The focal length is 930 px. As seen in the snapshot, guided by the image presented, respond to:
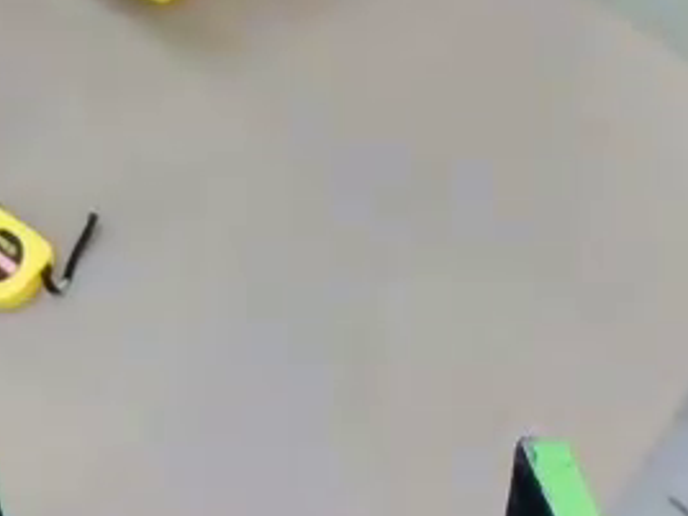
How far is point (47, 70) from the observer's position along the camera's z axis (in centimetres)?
64.7

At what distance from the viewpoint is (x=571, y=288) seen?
60.3 cm

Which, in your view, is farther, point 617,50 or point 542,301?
point 617,50

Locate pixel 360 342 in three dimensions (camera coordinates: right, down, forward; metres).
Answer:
(0.011, 0.053, 0.586)

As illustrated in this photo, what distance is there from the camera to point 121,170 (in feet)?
2.038

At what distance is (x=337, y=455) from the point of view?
1.843 feet

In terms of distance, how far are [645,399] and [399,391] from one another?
0.161 metres

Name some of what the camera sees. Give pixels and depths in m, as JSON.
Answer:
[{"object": "yellow-and-black tape measure", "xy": [11, 252], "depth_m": 0.577}]

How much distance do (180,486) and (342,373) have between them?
12.1 centimetres

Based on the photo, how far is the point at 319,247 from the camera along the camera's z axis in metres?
0.606

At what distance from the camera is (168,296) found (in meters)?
0.592

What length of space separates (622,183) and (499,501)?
0.767 ft

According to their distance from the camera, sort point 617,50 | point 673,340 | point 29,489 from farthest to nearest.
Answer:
point 617,50, point 673,340, point 29,489

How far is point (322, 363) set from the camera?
0.581m

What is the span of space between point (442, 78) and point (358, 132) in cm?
7.5

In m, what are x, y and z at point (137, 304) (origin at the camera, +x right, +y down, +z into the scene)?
(-0.132, 0.031, 0.589)

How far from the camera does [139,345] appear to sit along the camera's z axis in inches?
22.83
